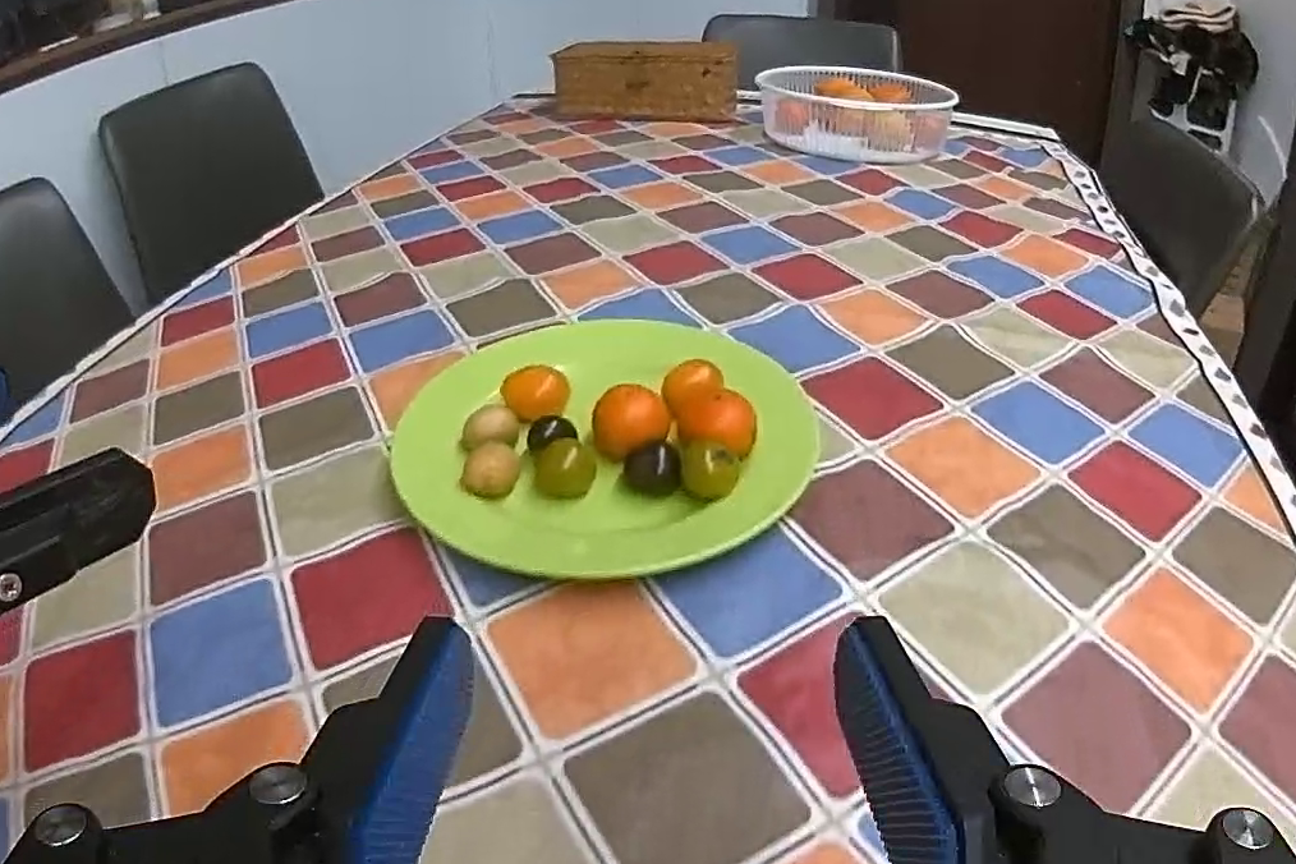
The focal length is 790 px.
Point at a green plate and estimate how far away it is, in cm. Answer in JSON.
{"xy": [610, 533], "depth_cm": 35.1}
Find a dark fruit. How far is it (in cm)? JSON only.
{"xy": [652, 469], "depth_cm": 36.7}
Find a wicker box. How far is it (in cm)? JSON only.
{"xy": [602, 78], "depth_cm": 101.8}
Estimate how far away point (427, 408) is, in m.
0.421
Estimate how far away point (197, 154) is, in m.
1.035
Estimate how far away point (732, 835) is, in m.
0.238
